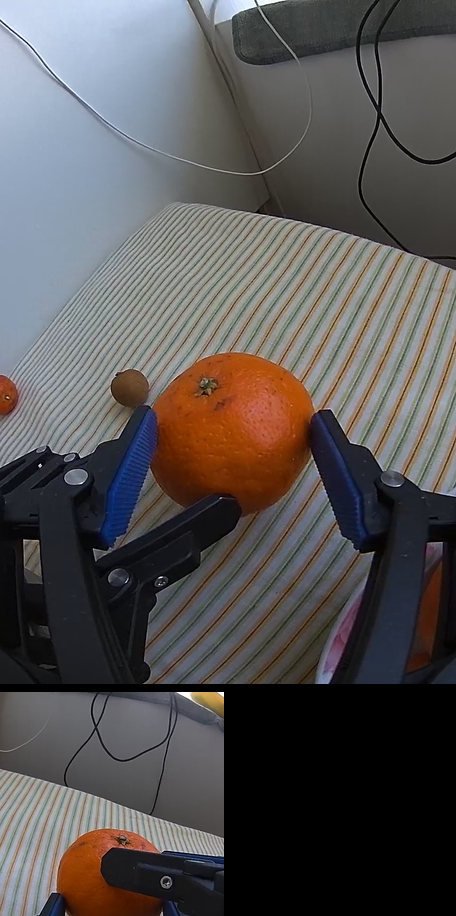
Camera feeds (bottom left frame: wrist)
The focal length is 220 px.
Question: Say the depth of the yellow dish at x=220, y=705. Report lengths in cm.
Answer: Roughly 41.5 cm

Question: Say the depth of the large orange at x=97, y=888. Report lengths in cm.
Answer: Roughly 10.0 cm

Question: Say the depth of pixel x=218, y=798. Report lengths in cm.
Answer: Roughly 51.7 cm

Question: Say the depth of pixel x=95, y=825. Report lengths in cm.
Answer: Roughly 25.1 cm

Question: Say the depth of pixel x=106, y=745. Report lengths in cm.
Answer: Roughly 44.6 cm

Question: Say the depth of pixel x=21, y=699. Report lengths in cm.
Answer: Roughly 39.1 cm

